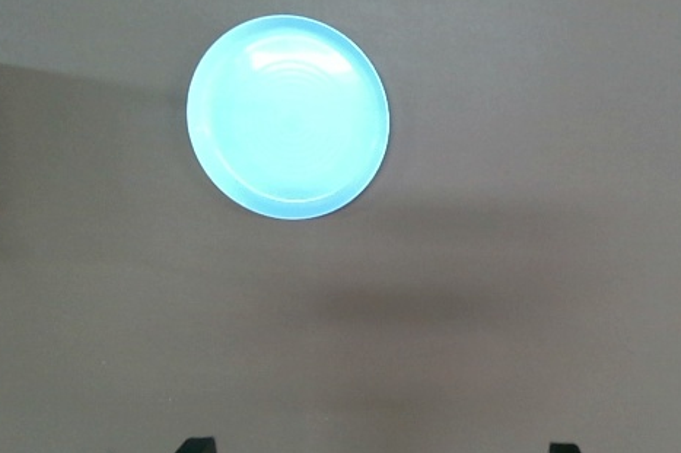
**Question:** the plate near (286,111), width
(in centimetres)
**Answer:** 18.7 centimetres.

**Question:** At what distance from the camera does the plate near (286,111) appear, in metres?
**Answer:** 0.534 metres.

